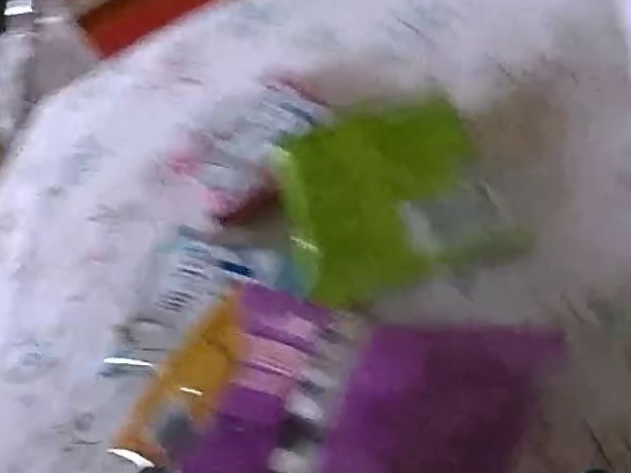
estimated width of the green packet at (386, 201) - 6 cm.
depth at the green packet at (386, 201) - 24 cm.
